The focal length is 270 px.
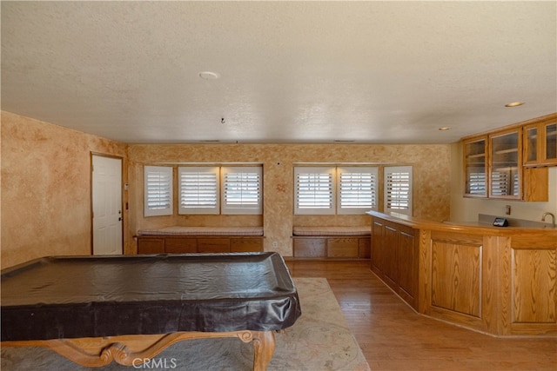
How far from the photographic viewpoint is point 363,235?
5.61 m

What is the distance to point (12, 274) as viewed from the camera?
2.31 meters

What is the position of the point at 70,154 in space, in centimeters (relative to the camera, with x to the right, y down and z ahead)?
(-308, -46, 401)

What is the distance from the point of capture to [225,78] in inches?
82.6

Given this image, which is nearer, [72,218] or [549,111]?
[549,111]

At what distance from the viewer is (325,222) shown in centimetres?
624

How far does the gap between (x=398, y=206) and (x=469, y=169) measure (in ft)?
5.20

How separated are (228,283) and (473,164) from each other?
455 cm

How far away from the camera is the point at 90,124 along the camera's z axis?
147 inches

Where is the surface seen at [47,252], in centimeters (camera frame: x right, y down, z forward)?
(-305, 89, 357)

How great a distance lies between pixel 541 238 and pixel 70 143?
6039mm

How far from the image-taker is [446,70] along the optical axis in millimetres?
1927

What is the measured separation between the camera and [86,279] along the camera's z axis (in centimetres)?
232

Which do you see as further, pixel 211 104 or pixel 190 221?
pixel 190 221

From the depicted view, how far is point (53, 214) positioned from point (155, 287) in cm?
260

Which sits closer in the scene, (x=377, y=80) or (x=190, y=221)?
(x=377, y=80)

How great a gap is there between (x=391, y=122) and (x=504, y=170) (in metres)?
1.96

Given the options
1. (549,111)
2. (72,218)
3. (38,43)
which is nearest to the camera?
(38,43)

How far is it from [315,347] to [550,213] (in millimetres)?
3603

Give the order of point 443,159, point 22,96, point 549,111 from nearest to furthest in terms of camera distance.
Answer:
point 22,96 < point 549,111 < point 443,159

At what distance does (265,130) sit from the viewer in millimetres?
4168

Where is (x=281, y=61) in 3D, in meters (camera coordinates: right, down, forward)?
(0.02, -0.82, 1.78)

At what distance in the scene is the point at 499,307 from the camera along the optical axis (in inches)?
111
